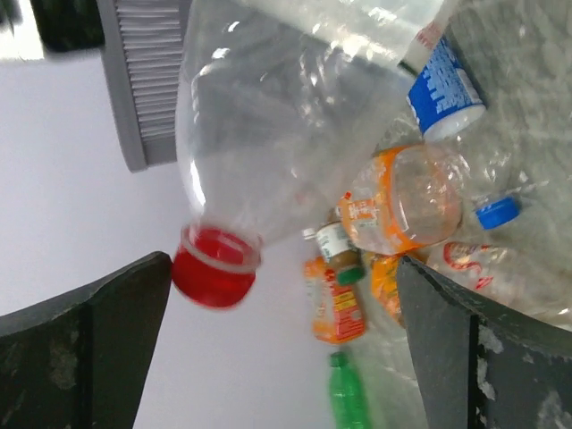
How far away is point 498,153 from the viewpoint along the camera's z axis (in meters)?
0.326

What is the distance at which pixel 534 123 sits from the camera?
0.289m

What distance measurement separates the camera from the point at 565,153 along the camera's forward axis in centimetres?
27.1

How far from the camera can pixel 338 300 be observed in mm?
599

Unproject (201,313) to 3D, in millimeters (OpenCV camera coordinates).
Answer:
(-144, 169, 665)

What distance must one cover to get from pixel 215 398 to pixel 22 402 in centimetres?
65.3

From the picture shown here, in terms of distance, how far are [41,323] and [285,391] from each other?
676mm

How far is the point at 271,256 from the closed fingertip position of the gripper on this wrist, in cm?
56.2

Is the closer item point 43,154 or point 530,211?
point 530,211

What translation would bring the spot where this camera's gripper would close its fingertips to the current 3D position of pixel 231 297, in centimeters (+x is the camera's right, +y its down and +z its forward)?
(-1.9, 1.1, -0.9)

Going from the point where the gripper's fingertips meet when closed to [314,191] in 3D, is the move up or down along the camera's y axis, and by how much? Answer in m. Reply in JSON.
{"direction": "up", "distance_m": 0.026}

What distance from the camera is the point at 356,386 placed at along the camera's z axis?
67.5 cm

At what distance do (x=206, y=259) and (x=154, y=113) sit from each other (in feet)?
0.918

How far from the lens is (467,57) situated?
1.107ft

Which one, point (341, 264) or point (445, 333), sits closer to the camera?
point (445, 333)

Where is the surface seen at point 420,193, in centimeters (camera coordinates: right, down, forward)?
(12.8, -2.0, 36.3)

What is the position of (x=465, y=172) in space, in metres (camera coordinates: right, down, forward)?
(0.173, -0.040, 0.365)

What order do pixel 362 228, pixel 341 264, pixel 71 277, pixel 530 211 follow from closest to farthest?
1. pixel 530 211
2. pixel 362 228
3. pixel 341 264
4. pixel 71 277

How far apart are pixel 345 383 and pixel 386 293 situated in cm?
32.4

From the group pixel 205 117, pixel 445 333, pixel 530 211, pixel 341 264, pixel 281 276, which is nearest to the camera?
pixel 445 333

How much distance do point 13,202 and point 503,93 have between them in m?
0.679

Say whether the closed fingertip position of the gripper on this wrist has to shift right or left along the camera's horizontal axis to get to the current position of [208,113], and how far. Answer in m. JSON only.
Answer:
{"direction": "left", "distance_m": 0.022}

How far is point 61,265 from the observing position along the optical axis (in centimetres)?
61.8

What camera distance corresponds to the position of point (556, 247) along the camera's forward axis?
0.952 ft

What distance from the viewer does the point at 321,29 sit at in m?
0.104

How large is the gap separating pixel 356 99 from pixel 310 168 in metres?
0.025

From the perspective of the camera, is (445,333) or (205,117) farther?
(205,117)
